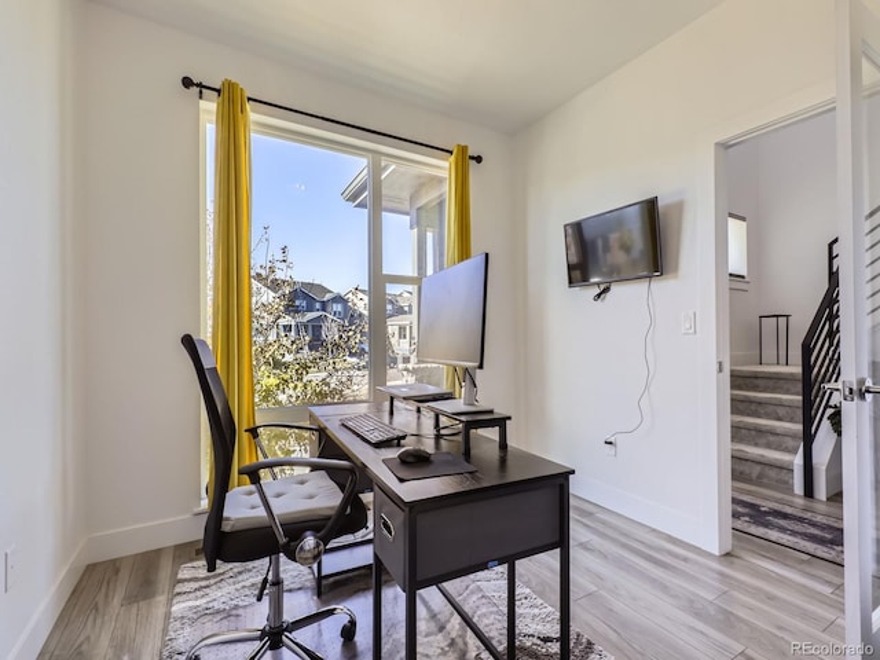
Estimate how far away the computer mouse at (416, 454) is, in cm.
131.8
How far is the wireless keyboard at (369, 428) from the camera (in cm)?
167.6
